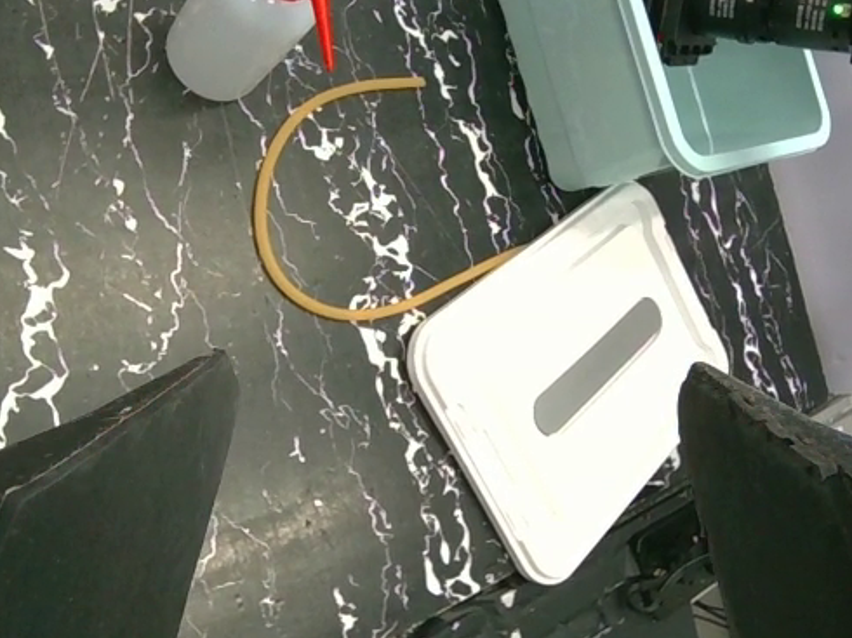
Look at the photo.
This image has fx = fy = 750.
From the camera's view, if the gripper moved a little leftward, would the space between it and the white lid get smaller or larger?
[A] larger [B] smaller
A
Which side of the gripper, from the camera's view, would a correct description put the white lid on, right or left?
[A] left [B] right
B
